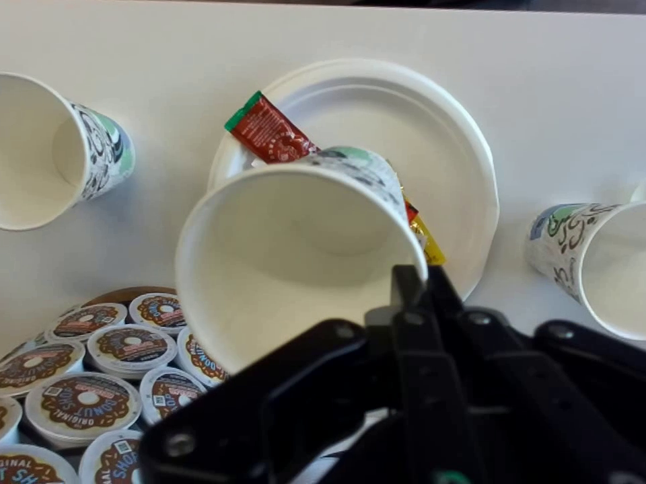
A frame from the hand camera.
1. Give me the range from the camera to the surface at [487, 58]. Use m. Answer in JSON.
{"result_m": 0.380}
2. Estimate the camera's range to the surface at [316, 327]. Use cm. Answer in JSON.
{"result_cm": 12.3}
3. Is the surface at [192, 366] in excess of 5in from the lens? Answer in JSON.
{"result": true}
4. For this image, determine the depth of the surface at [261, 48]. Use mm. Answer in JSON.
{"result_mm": 376}
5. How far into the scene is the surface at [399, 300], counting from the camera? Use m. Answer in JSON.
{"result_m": 0.146}
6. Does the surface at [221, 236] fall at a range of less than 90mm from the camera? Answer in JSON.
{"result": false}
